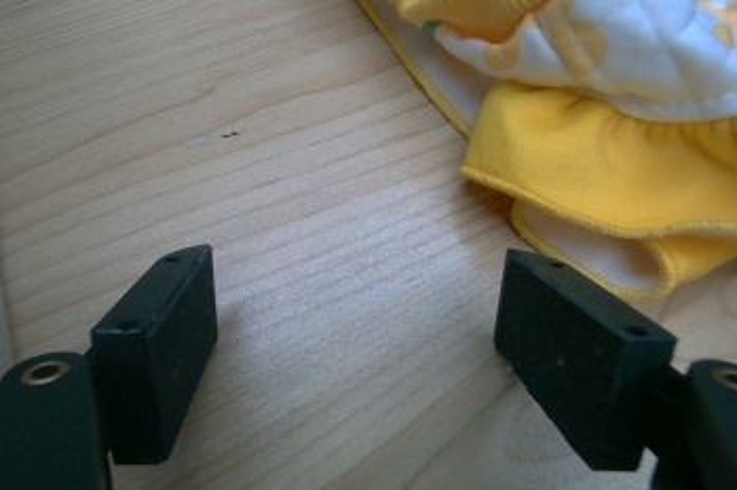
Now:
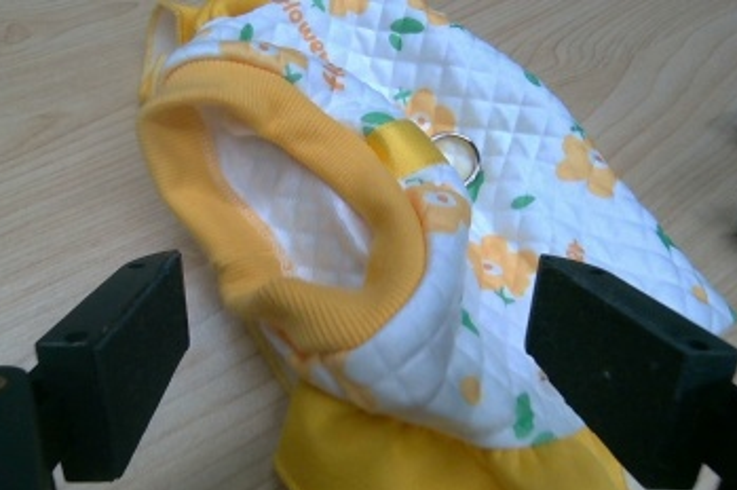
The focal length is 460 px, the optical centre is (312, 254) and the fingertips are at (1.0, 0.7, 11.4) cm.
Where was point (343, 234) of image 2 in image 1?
out of view
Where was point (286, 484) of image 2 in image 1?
[480, 181]
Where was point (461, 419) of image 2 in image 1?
[713, 62]
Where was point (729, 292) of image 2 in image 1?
out of view
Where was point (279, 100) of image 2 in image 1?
out of view
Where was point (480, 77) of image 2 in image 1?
out of view
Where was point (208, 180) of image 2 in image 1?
out of view
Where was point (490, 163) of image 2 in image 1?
out of view
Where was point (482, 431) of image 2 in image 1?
out of view
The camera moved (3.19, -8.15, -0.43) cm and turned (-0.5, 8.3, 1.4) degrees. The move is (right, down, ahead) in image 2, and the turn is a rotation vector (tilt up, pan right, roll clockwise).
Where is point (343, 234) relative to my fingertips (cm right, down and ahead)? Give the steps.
In image 1: out of view, so can't triangulate
Depth by eye ≈ 12.5 cm
Right of the camera = (x - centre x) · depth / focal length = (343 - 312) · 12.5 / 460 = 0.8 cm
Down from the camera = (y - centre y) · depth / focal length = (234 - 254) · 12.5 / 460 = -0.5 cm
Offset = (right, down, depth) - fingertips = (0.8, -0.5, 12.5) - (1.0, 0.7, 11.4) = (-0.2, -1.2, 1.1) cm
Is that point where the fingertips would close? maybe
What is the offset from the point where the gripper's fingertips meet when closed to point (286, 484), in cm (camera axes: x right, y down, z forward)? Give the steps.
In image 1: (480, 181)
Lens distortion: small
Without the rotation = (480, 181) rotated by (0.5, -8.3, -1.4) degrees = (406, 177)
Parallax in y = 177 - 484 = -307 px
Pixels from centre = 177 - 254 = -77 px
Depth = (focal length · move down - pixels from centre · move ahead) / parallax = (460 · (-8.15) - (-77) · (-0.43)) / (-307) = (-3749 - 33.11) / (-307) = -3782.11 / (-307) = 12.3 cm
Right of the camera = (x - centre x) · depth / focal length = (286 - 312) · 12.3 / 460 = -0.7 cm
Down from the camera = (y - centre y) · depth / focal length = (484 - 254) · 12.3 / 460 = 6.2 cm
Offset = (right, down, depth) - fingertips = (-0.7, 6.2, 12.3) - (1.0, 0.7, 11.4) = (-1.7, 5.5, 0.9) cm
Is that point where the fingertips would close? no
